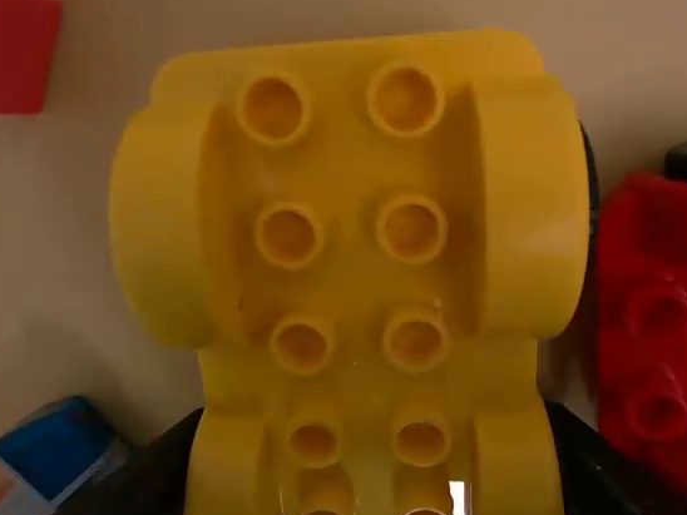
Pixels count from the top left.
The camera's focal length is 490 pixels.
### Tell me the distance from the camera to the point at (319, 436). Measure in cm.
Maybe 7.3 cm.

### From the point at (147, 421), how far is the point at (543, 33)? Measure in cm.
10.7 cm or so.

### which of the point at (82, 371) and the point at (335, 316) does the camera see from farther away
The farther one is the point at (82, 371).

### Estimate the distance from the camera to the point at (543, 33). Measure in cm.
About 7.5 cm.

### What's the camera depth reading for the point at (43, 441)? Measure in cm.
Roughly 9.3 cm from the viewpoint.

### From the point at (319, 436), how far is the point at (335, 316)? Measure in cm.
They're about 2.0 cm apart.

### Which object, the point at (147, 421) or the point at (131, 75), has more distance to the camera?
That's the point at (147, 421).

